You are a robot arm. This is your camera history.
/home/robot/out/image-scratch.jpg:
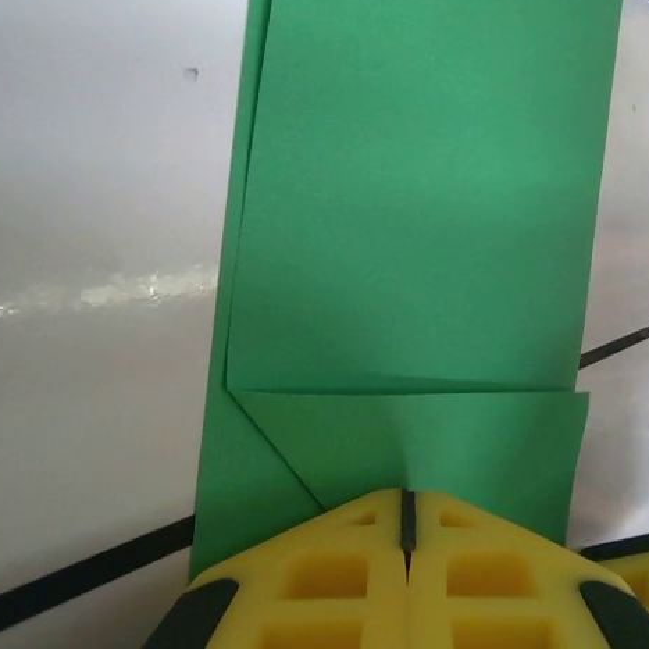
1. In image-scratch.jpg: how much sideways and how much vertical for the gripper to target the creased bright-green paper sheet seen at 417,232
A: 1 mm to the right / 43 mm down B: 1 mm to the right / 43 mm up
B
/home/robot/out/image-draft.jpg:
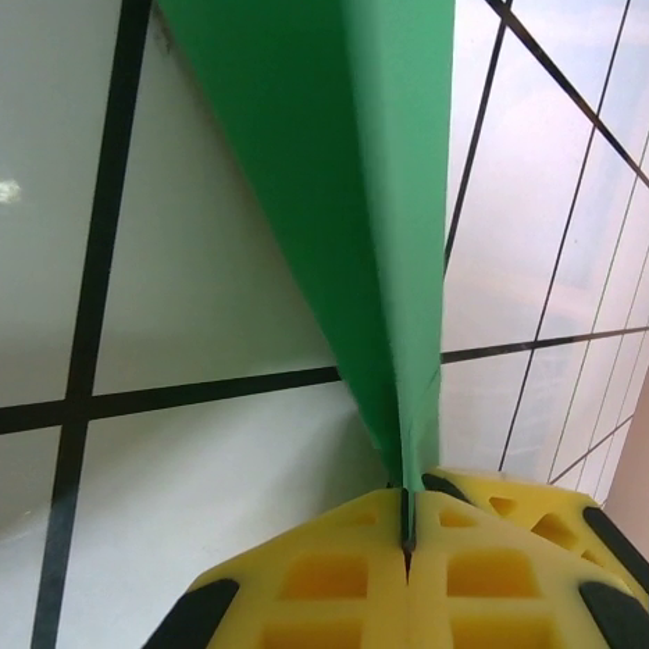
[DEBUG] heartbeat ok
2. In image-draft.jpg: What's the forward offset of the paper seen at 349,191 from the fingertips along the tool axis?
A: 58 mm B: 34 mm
B
